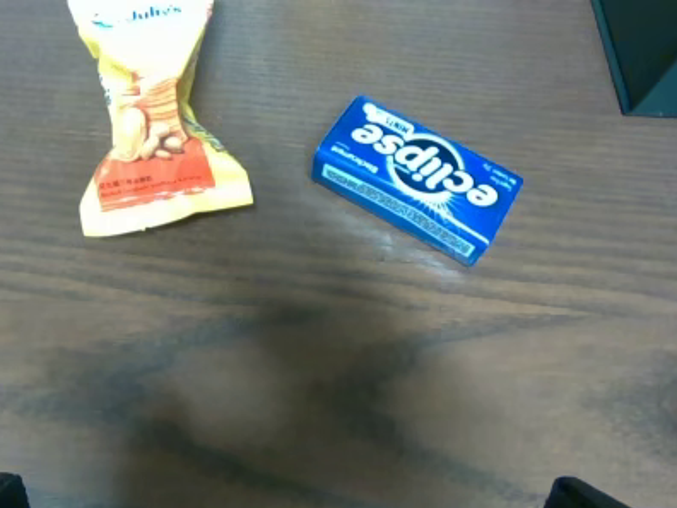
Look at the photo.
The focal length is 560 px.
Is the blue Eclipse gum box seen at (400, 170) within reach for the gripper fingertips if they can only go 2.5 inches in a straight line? no
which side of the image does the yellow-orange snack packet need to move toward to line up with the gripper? right
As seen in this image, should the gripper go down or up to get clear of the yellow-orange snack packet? down
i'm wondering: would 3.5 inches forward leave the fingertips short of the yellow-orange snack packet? yes
